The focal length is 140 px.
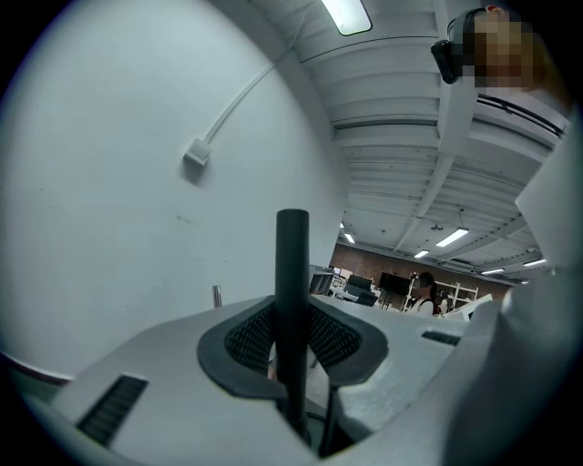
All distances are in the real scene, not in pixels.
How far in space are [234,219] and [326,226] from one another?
123.8 cm

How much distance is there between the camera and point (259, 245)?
0.851m

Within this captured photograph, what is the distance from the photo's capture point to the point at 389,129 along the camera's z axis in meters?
1.081

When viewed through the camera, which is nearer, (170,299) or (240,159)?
(170,299)

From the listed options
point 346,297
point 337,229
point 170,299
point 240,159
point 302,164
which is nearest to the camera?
point 170,299

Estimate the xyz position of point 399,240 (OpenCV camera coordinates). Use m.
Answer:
(3.957, 0.351, 4.284)

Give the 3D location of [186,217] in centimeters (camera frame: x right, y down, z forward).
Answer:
(-43.8, -5.9, 49.0)

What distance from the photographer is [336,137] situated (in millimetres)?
1421

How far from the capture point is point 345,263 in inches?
228.74

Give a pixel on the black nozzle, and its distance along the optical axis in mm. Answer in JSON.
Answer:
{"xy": [292, 272], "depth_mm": 95}

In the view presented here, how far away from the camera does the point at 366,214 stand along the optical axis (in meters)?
3.476

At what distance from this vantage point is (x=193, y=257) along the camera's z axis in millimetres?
538

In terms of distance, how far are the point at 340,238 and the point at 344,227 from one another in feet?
2.180

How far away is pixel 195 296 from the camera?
0.556 meters

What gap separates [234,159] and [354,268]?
634.1 cm

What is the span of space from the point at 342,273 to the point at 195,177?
624.2 cm

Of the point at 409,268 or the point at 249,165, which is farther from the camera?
the point at 409,268

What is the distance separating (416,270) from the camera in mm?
4541
